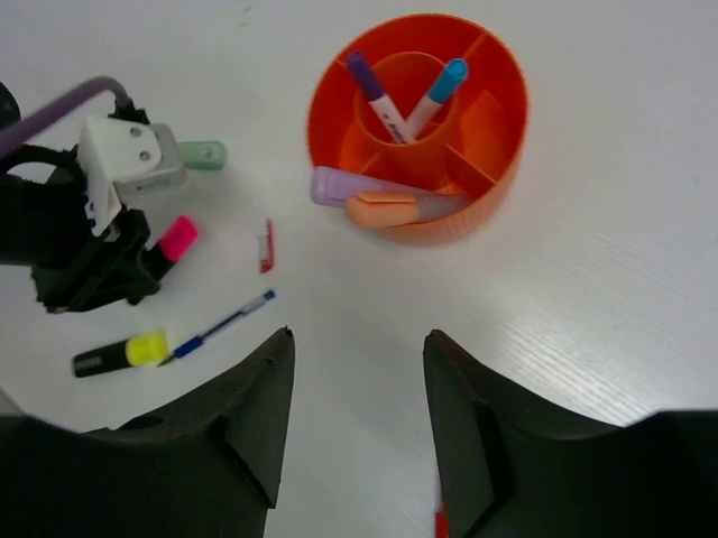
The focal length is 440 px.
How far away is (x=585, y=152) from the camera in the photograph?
35.0cm

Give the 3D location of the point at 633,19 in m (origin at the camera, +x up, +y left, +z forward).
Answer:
(0.207, -0.215, 0.353)

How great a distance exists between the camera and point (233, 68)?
44.6 cm

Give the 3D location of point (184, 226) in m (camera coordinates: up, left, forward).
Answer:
(0.041, 0.157, 0.379)

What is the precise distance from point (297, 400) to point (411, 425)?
0.100m

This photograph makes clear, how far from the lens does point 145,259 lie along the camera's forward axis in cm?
38.3

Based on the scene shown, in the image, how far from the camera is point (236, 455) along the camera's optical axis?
3.08 inches

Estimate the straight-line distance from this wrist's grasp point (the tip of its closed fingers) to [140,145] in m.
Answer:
0.211

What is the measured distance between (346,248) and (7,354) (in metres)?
0.397

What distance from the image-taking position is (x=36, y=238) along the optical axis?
28.1 cm

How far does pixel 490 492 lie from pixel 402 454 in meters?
0.304

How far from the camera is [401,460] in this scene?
35.6 centimetres

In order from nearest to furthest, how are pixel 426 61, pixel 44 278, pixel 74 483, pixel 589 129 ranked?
pixel 74 483 < pixel 426 61 < pixel 44 278 < pixel 589 129

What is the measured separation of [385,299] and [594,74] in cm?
25.1

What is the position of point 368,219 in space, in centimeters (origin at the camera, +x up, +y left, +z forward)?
(3.2, -0.1, 25.8)

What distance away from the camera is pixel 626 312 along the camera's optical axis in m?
0.328

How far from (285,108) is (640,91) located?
0.305m

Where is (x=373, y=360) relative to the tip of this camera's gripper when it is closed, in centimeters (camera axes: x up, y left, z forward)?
(-5.1, -0.8, 22.3)

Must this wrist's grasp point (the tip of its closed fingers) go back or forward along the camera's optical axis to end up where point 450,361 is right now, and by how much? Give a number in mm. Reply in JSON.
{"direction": "back", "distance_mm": 38}

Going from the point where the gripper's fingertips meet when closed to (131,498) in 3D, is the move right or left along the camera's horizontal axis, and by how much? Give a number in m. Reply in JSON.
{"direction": "left", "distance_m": 0.024}

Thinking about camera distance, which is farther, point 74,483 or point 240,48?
point 240,48

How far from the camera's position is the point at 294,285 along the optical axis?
1.306ft

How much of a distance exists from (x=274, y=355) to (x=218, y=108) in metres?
0.400

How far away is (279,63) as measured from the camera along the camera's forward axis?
43.3 cm

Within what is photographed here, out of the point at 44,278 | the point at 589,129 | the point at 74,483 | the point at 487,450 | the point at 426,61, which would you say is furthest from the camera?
the point at 589,129

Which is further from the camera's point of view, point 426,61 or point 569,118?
point 569,118
